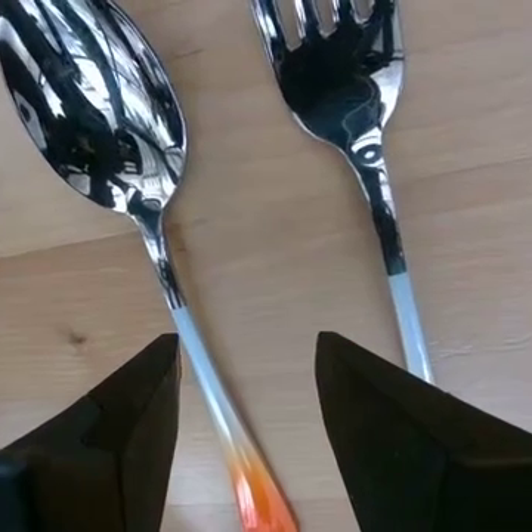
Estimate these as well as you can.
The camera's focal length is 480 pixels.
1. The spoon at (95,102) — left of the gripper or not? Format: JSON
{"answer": true}
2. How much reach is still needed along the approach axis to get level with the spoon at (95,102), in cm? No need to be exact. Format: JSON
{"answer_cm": 2}
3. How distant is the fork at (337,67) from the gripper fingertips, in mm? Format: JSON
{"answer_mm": 67}
